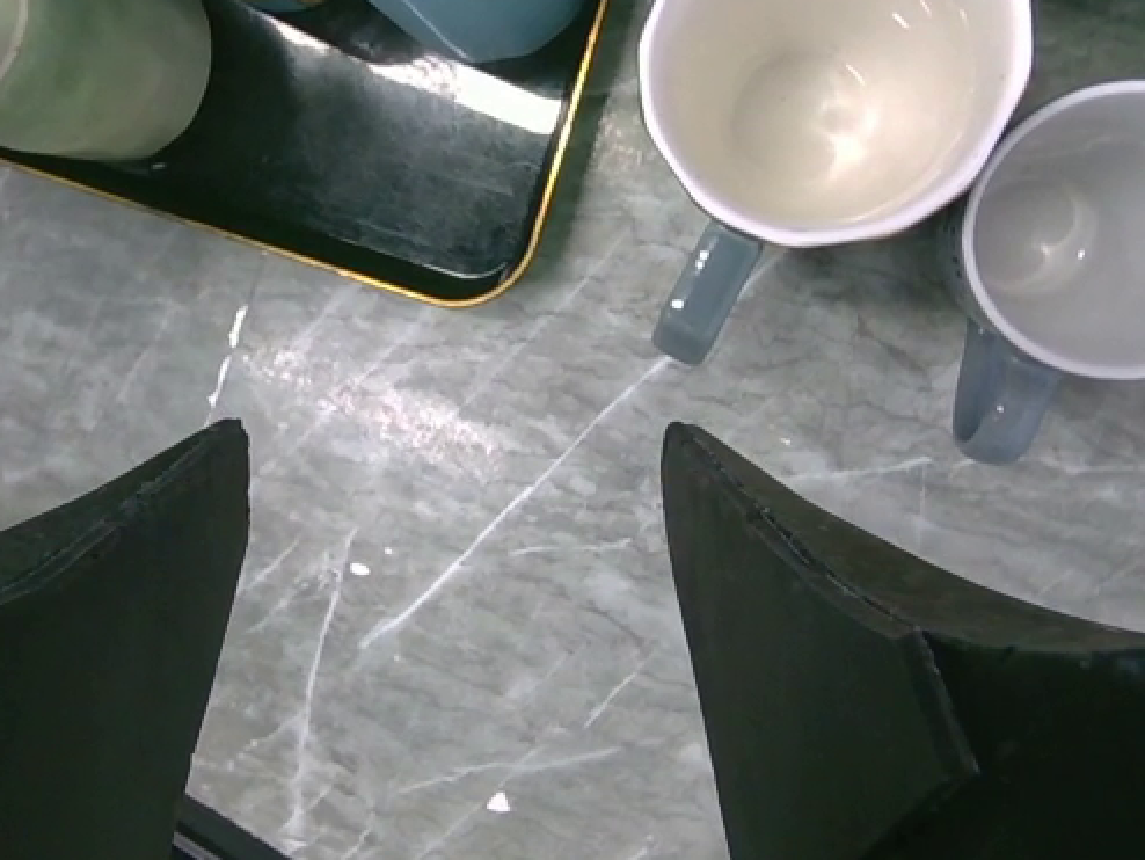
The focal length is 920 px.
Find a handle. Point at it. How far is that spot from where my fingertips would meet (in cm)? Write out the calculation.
Where the fingertips would meet: at (452, 444), depth ≈ 14.9 cm
Handle: at (703, 300), depth ≈ 22.3 cm
Forward = object depth − fingertip depth = 22.3 − 14.9 = 7.4 cm
Right of the fingertips ≈ 5.9 cm
Down from the fingertips ≈ -2.6 cm
Straight-line distance = √(forward² + right² + down²) = √(7.4² + 5.9² + (-2.6)²) = 9.8 cm
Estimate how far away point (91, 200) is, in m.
0.39
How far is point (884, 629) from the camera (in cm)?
6.7
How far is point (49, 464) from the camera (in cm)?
40.5
